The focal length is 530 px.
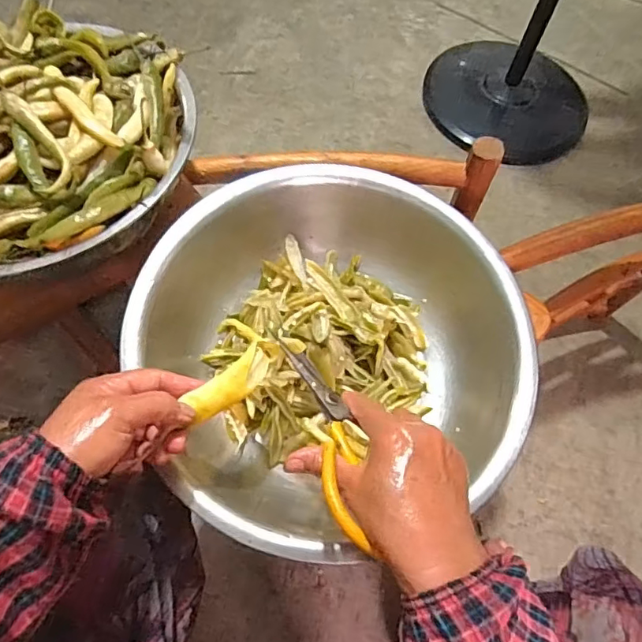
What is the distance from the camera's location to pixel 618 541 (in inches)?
33.79

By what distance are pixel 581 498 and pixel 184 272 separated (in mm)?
762

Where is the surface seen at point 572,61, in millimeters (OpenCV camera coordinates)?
(669, -690, 1419)

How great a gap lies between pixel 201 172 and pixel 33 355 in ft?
1.672

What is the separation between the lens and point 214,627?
76.4 cm

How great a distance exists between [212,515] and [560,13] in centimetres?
162.8

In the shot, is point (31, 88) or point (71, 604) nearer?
point (71, 604)

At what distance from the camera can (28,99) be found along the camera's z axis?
53.3 cm

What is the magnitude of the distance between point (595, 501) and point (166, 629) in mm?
735

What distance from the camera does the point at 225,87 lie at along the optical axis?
1284 millimetres

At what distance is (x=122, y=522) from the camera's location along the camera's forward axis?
42.2 cm

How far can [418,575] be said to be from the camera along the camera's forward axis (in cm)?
31.6

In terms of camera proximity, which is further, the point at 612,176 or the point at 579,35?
the point at 579,35

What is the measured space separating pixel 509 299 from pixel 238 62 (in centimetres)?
110.2

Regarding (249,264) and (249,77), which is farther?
(249,77)

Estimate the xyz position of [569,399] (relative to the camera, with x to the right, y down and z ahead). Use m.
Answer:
(0.449, 0.142, 0.966)

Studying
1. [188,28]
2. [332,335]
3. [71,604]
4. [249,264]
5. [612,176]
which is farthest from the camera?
[188,28]

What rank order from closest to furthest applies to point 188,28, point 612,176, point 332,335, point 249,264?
point 332,335 < point 249,264 < point 612,176 < point 188,28

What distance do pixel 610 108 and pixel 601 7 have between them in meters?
0.370

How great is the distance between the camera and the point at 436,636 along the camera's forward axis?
30.2 cm

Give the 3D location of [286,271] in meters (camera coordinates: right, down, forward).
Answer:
(-0.036, -0.052, 0.564)

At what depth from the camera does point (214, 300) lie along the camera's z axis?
550 millimetres

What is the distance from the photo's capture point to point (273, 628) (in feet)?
2.566
